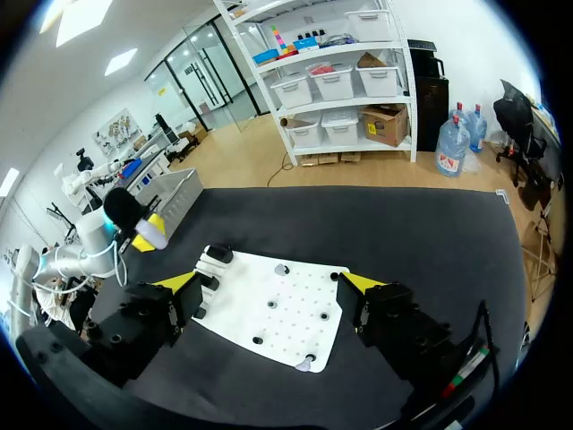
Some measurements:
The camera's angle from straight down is 44°.
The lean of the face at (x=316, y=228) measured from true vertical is 90°.
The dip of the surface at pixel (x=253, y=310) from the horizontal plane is 1°.
